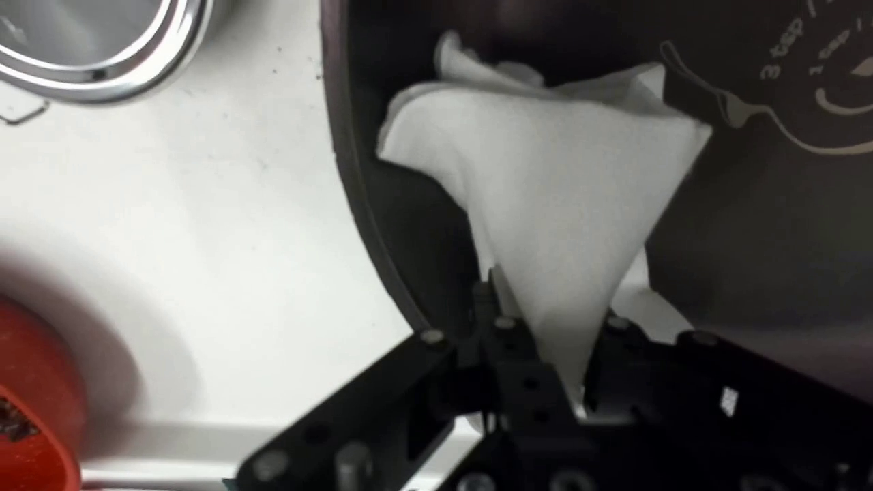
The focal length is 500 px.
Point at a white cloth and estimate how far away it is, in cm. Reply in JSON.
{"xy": [560, 184], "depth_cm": 14.2}
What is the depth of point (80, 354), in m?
0.285
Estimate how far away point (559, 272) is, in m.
0.141
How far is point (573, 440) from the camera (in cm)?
8.2
